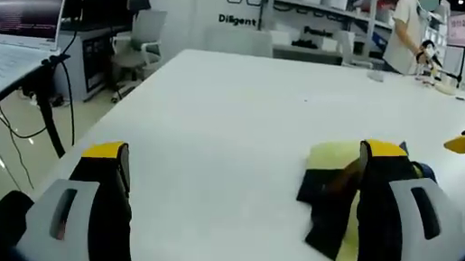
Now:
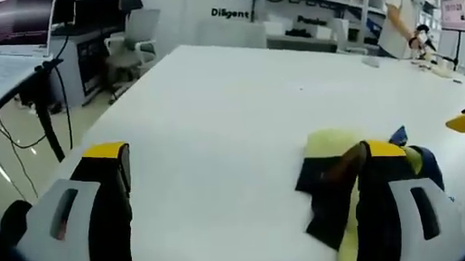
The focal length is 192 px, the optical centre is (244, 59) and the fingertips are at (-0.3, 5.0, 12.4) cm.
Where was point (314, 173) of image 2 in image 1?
[316, 185]
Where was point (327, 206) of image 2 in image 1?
[326, 217]
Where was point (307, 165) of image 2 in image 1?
[309, 176]
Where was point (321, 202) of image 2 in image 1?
[321, 213]
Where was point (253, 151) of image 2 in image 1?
[256, 159]
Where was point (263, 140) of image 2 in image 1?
[266, 149]
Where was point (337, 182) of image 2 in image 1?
[338, 194]
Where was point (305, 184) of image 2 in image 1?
[306, 194]
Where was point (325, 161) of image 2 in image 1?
[327, 173]
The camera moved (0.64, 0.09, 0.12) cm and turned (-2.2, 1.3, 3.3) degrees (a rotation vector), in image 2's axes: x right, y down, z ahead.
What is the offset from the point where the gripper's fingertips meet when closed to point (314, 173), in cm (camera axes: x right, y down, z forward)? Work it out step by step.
Match in image 1: (316, 185)
Lens distortion: too large to triangulate
Depth by eye ≈ 20.3 cm
Right of the camera ≈ 9.0 cm
Down from the camera ≈ 14.7 cm
From the fingertips = (right, down, depth) - fingertips = (9.0, 14.7, 20.3) - (-0.3, 5.0, 12.4) = (9.3, 9.7, 7.9) cm
Would the fingertips close on that exact spot? no
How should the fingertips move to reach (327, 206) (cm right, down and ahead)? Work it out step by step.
Match in image 1: (326, 217)
Lens distortion: too large to triangulate
Depth by eye ≈ 16.0 cm
Right of the camera ≈ 9.7 cm
Down from the camera ≈ 17.2 cm
From the fingertips = (right, down, depth) - fingertips = (9.7, 17.2, 16.0) - (-0.3, 5.0, 12.4) = (10.0, 12.2, 3.6) cm
Would the fingertips close on that exact spot? no
